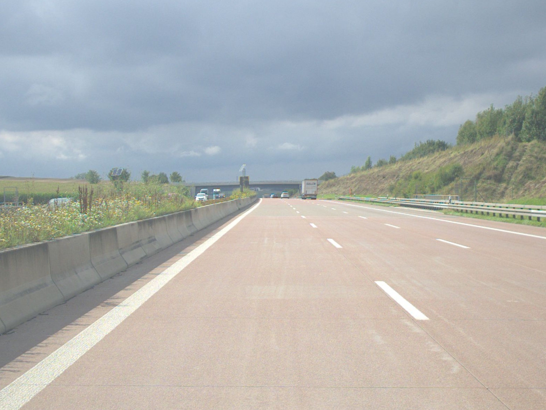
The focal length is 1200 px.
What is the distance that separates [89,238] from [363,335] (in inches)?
283

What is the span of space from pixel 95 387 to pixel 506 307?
7996 millimetres

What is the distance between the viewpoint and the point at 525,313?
1535 cm

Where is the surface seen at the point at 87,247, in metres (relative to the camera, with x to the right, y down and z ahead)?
(-2.84, 0.65, 18.42)

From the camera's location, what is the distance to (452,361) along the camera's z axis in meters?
10.9

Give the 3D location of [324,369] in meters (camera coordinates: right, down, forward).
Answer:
(0.45, 1.40, 10.36)

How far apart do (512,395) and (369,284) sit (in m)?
10.5

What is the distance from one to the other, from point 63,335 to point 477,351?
428 centimetres

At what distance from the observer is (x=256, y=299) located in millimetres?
16738

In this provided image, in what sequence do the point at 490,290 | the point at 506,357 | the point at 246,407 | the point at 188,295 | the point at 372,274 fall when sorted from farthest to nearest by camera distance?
the point at 372,274 → the point at 490,290 → the point at 188,295 → the point at 506,357 → the point at 246,407

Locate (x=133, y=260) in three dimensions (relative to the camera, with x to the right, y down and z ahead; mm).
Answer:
(-2671, 1056, 23045)

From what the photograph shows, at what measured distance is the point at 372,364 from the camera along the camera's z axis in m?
10.7

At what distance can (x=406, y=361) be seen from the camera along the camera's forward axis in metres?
10.9

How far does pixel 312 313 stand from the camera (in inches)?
589

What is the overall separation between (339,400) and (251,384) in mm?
913

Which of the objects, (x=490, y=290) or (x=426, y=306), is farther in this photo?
(x=490, y=290)

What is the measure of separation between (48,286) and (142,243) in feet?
32.6

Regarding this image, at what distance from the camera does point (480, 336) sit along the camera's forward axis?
1281cm

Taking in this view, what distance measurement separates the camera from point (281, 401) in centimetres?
878

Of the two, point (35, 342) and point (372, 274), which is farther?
point (372, 274)

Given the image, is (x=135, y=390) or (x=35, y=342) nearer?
(x=135, y=390)

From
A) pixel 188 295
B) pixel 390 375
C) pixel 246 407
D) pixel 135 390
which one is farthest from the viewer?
pixel 188 295

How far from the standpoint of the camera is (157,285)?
18946 mm
